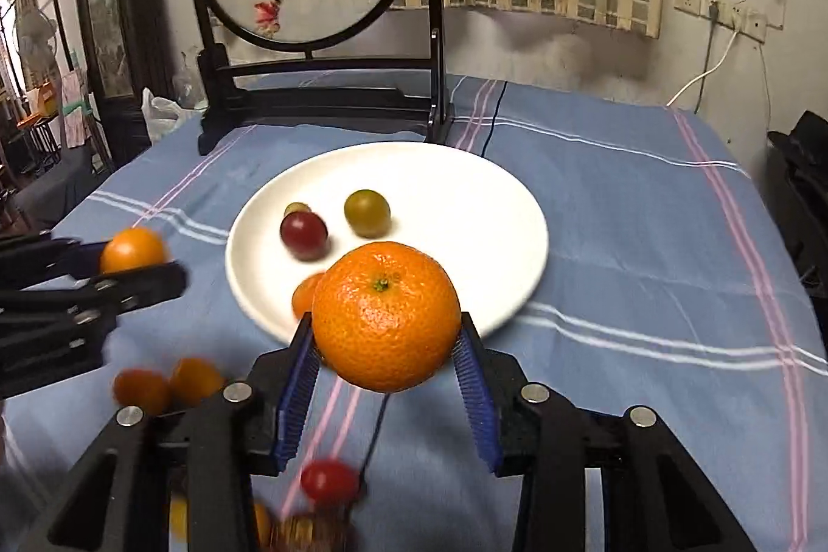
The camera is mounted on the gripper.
[request] A scan reads the image's pixels row by row starting from the top. Which does it reach first, the orange fruit at x=387, y=308 or the red cherry tomato at x=330, y=481?
A) the orange fruit
B) the red cherry tomato
[reply] A
[request] Which is safer from a crop that removes the top part of the photo, the red cherry tomato at x=330, y=481 or the orange fruit at x=387, y=308?
A) the orange fruit
B) the red cherry tomato
[reply] B
[request] Dragging both straight at the camera, does the orange fruit at x=387, y=308 reach it before the red cherry tomato at x=330, y=481?
A) yes
B) no
[reply] A
